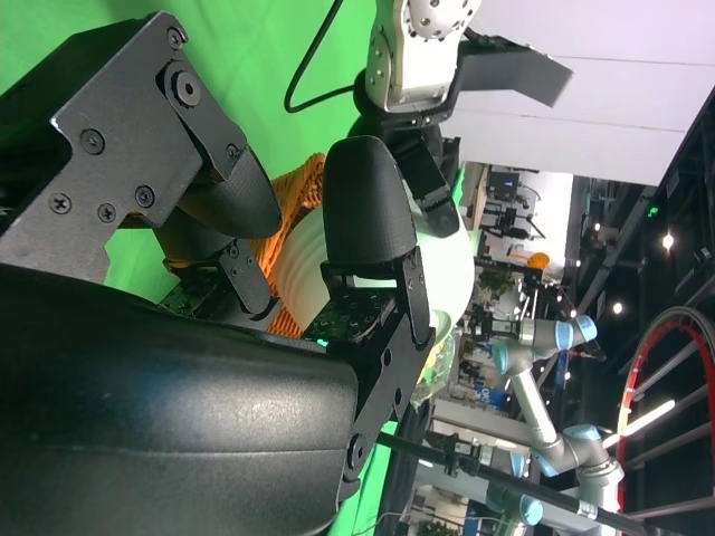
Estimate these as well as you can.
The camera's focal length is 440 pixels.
Checking: how far is the surface at (553, 112) from my camera right now?

2.48m

Tell me which of the surface at (45, 53) and the surface at (436, 232) is more distant from the lens.

the surface at (436, 232)

Estimate how far from the lens the surface at (612, 88) is.

2.29m

quick check: the surface at (647, 480) or the surface at (486, 25) closer to cam?

the surface at (486, 25)

